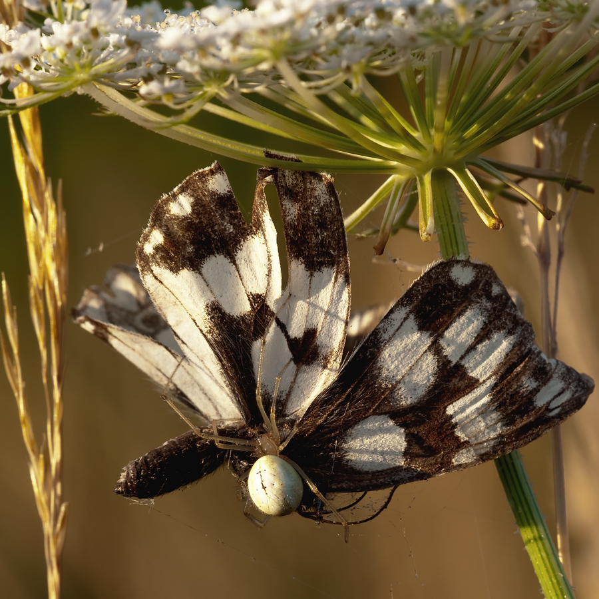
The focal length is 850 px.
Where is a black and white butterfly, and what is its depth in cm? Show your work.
Pixel: (297, 354)
Edges: (89, 290), (564, 418)
Apparent span = √((564 - 89)² + (418 - 290)²) = 492 px
Physical span ≈ 4.0 cm
Distance = focal length × physical span / apparent span = 850 × 4.0 / 492 = 6.9 cm
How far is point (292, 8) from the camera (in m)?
0.054
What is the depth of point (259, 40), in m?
0.056
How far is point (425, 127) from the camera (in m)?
0.067
